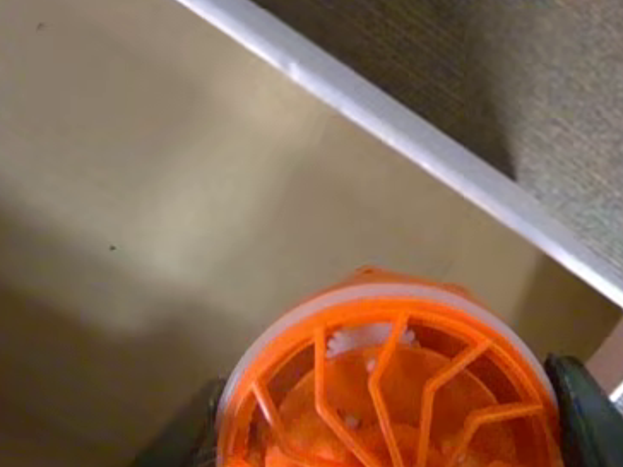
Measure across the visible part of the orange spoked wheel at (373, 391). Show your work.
Physical size ≈ 4.9 cm
Edges: (225, 391), (550, 391)
Size in pixels = 550 − 225 = 325 px
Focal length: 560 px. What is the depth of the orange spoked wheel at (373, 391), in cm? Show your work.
Distance = focal length × physical size / size in pixels = 560 × 4.9 / 325 = 8.4 cm
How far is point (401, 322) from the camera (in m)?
0.084
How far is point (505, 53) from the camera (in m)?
0.183
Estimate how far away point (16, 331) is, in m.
0.213
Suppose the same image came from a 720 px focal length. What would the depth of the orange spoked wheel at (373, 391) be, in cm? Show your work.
Distance = focal length × physical size / size in pixels = 720 × 4.9 / 325 = 10.9 cm
